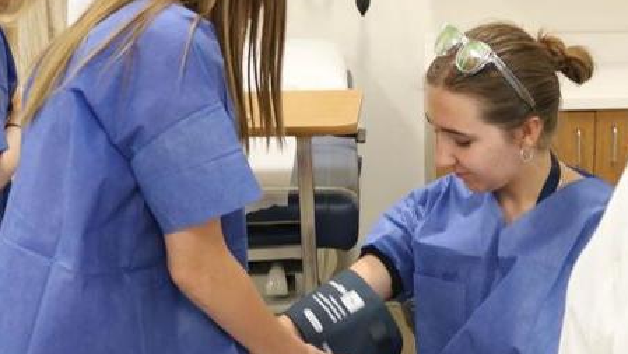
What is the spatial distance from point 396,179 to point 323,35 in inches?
20.3

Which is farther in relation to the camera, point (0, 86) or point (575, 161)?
point (575, 161)

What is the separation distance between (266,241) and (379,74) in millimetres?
1479

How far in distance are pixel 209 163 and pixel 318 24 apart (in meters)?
2.47

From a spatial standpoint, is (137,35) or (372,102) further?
(372,102)

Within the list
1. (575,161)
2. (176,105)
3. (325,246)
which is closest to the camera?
(176,105)

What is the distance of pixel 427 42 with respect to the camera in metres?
3.79

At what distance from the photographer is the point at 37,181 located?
4.73ft

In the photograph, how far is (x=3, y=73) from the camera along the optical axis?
2.05 metres

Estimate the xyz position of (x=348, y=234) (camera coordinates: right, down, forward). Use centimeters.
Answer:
(8, 13, 268)

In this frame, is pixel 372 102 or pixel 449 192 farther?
pixel 372 102

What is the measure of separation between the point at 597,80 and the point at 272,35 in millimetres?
2273

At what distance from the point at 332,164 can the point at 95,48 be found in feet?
5.15

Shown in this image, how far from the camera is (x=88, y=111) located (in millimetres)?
1401

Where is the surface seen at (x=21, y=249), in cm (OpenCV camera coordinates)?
(-34, 9, 146)

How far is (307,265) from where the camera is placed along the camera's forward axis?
2.20 metres

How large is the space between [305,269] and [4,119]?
58cm

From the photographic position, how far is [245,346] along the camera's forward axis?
1.52 m

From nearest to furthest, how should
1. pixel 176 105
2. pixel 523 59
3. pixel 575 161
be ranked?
pixel 176 105 < pixel 523 59 < pixel 575 161

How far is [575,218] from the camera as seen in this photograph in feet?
5.76

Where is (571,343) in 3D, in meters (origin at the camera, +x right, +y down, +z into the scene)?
(0.21, 0.14, 1.00)

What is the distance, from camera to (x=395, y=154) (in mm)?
3895

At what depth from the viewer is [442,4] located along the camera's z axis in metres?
3.80
